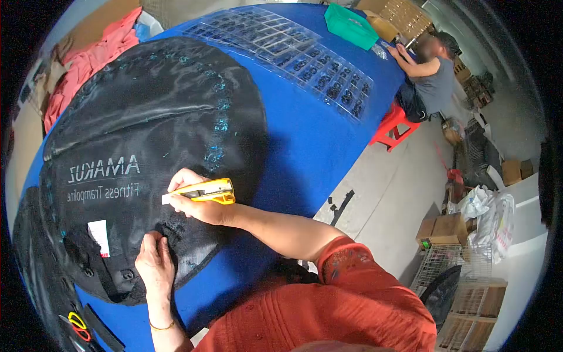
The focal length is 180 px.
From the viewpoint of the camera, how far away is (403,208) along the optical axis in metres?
1.346

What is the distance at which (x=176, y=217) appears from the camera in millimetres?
338

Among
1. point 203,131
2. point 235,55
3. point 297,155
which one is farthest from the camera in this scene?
point 235,55

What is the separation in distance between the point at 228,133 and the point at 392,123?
154.9cm

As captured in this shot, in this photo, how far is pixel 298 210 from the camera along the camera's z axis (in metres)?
0.436

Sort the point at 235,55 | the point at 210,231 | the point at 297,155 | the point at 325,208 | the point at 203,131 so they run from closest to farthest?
the point at 210,231
the point at 203,131
the point at 297,155
the point at 235,55
the point at 325,208

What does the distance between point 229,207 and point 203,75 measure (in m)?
0.423

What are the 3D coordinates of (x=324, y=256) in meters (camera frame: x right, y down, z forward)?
(0.086, 0.139, 0.316)

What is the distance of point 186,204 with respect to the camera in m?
0.268

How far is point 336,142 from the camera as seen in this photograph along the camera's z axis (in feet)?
1.682

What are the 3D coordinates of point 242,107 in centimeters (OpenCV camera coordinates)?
(-9.8, -20.1, 43.7)

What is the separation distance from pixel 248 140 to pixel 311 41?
21.98 inches

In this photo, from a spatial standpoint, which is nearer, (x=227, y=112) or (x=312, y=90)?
(x=227, y=112)

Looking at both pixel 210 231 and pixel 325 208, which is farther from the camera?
pixel 325 208

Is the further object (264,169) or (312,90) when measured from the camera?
(312,90)

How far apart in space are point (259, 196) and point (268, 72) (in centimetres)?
41.9

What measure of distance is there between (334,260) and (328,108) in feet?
1.474

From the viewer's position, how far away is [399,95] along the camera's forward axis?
965 mm

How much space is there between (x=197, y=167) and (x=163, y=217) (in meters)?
0.139

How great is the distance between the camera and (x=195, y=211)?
0.271 metres

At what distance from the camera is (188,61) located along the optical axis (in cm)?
44.4

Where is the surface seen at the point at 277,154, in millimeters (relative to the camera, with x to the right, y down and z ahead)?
(-4, -69, 434)

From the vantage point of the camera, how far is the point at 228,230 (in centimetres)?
36.7
